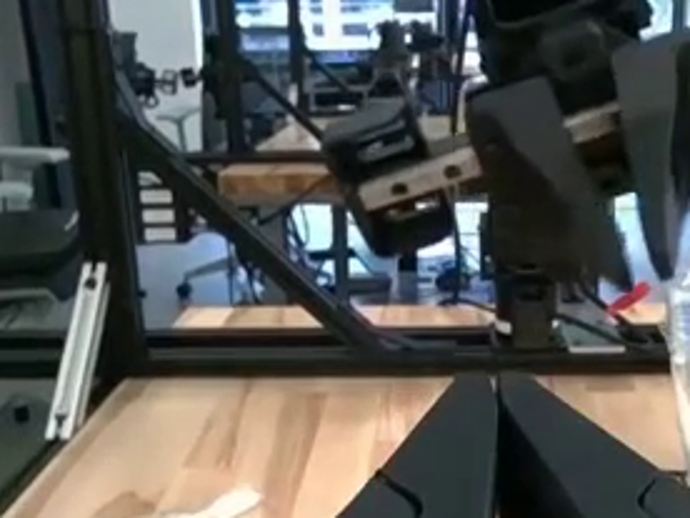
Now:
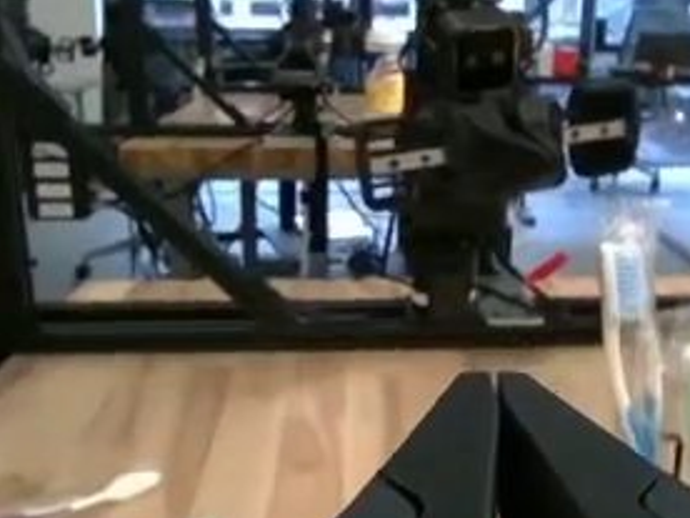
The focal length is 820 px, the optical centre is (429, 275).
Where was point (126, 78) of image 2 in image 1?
[224, 108]
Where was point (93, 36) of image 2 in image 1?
[194, 67]
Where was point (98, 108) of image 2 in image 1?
[199, 136]
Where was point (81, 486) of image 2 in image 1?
[188, 505]
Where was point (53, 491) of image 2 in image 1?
[163, 509]
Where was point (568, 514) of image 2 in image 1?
on the gripper
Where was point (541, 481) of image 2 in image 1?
on the gripper
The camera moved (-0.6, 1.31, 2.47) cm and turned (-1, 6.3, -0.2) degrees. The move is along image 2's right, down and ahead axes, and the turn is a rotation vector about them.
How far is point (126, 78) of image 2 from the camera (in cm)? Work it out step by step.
In image 1: (224, 108)
Lens distortion: small
Without the rotation = (224, 108) rotated by (1, -6.3, 0.2) degrees = (125, 86)
Disparity in y = 86 - 78 = 8 px, too small to triangulate
Depth by eye ≈ 215.2 cm
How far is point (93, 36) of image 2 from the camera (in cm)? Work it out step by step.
In image 1: (194, 67)
Lens distortion: small
Without the rotation = (194, 67) rotated by (1, -6.3, 0.2) degrees = (92, 42)
Disparity in y = 42 - 36 = 6 px, too small to triangulate
Depth by eye ≈ 230.4 cm
